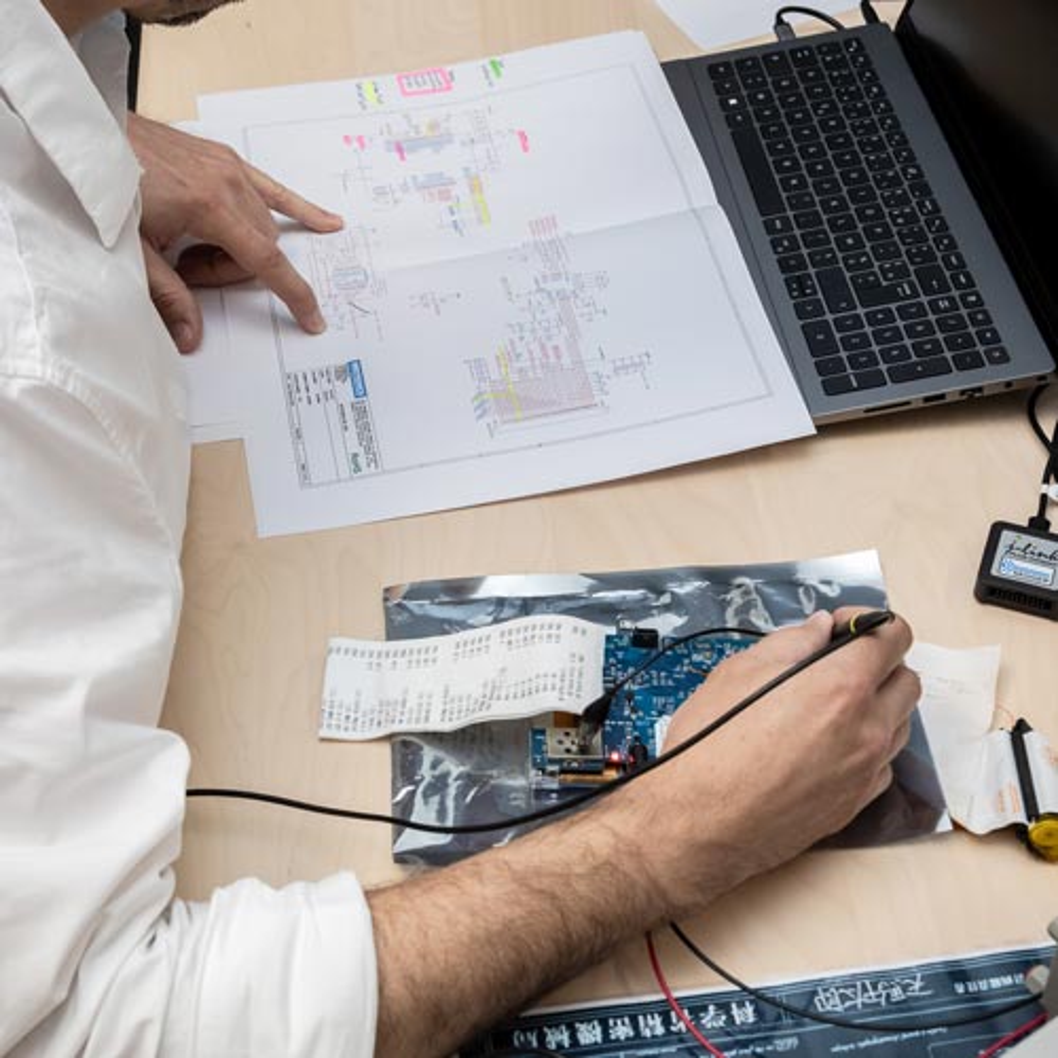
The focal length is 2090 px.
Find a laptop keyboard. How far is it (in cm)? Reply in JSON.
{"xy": [853, 219], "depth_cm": 167.9}
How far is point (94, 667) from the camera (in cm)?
127.7
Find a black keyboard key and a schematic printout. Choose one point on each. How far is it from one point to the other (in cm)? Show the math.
Black keyboard key: pixel (758, 172), depth ~ 172.4 cm
Schematic printout: pixel (496, 288), depth ~ 165.7 cm
Gap in the image plane ~ 23.9 cm
Depth gap = 172.4 - 165.7 = 6.7 cm
Distance = sqrt(gap in the image plane**2 + depth gap**2) = sqrt(23.9**2 + 6.7**2) = 24.8 cm
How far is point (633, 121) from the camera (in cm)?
178.1
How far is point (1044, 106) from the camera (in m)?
1.61
